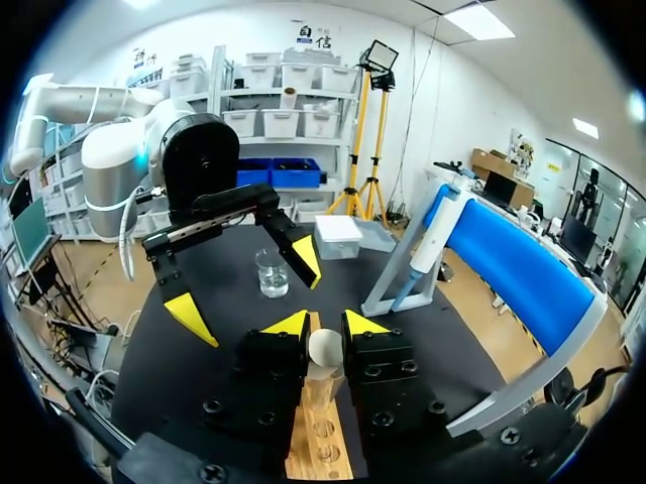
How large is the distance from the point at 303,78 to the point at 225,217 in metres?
1.726

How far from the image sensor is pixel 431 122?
221.8cm

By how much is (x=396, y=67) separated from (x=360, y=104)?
40.95 inches

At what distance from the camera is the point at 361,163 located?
2293mm

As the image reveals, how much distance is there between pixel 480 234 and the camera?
20.2 centimetres

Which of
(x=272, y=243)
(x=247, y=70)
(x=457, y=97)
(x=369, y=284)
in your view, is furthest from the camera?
(x=457, y=97)

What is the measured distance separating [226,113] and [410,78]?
81.13 inches

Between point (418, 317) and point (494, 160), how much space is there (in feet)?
10.548

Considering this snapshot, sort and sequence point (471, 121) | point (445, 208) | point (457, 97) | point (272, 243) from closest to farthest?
point (445, 208), point (272, 243), point (457, 97), point (471, 121)

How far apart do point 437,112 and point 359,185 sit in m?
1.478

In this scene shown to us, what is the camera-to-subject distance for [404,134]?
223.0 cm

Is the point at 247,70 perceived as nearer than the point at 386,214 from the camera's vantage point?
Yes

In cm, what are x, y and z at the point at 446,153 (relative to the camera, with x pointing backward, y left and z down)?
(-247.4, -165.5, -114.6)

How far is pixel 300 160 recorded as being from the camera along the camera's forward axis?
6.959 feet

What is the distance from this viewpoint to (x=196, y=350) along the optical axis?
0.275 meters

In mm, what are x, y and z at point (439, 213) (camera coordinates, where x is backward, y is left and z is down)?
(-232, -135, -28)

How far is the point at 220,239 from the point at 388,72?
5.916 feet

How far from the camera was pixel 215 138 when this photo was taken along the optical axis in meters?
0.133

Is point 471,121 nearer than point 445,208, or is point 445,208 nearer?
point 445,208

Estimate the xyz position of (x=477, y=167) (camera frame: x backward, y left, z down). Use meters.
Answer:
(-2.490, -2.249, -1.022)

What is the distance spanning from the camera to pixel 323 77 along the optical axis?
4.466 feet

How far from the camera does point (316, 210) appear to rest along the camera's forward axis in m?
2.190

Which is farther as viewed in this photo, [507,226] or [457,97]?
[457,97]
